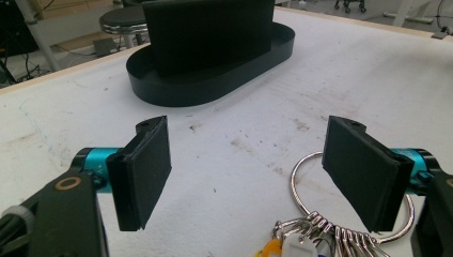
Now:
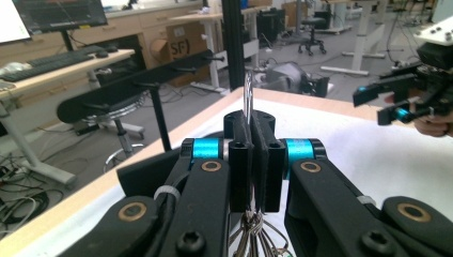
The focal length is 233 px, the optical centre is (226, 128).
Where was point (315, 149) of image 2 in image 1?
on the gripper
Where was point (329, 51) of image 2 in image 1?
[369, 10]
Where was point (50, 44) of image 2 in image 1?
out of view
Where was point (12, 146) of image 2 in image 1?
[41, 60]
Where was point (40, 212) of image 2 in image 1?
hidden
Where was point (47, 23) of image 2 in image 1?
out of view
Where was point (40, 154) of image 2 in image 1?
hidden
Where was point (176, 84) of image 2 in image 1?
hidden
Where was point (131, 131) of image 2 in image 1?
hidden
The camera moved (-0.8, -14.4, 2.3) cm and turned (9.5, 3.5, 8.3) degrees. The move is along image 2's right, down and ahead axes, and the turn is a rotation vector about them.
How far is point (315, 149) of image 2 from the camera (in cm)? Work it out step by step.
Same point in image 1: it moves with the camera, so can't triangulate
Depth by eye ≈ 8.8 cm
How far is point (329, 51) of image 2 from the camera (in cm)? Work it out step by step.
Same point in image 1: (369, 10)
Lens distortion: small
Corrected for the turn = (369, 10) rotated by (-9.5, -3.5, -8.3) degrees = (327, 42)
Disparity in y = 42 - 51 = -9 px, too small to triangulate
Depth by eye ≈ 324.8 cm
